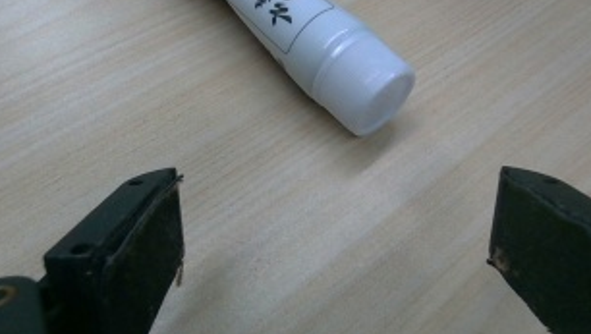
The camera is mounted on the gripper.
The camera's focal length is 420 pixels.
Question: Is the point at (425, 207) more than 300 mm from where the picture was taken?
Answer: no

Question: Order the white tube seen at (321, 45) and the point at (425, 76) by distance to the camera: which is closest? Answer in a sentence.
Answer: Pretty sure it's the white tube seen at (321, 45).

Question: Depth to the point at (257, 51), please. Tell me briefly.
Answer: Roughly 161 mm.

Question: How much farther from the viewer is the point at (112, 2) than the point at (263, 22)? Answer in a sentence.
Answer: That's about 37 mm.

